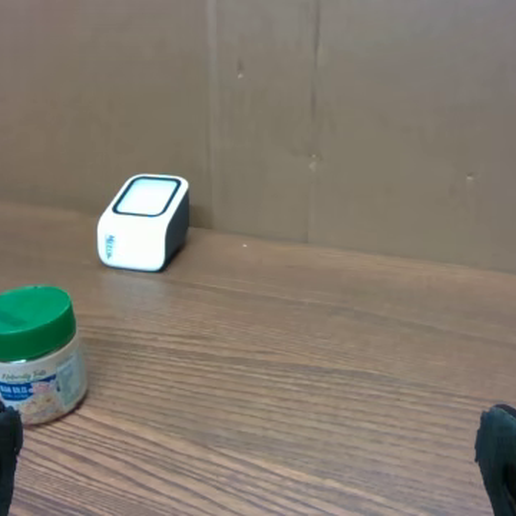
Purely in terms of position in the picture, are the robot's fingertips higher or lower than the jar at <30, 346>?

lower

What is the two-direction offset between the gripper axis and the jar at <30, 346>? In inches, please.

left: 6.0, down: 4.4

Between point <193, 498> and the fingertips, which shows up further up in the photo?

the fingertips

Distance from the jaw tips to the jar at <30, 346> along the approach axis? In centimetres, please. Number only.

18.4

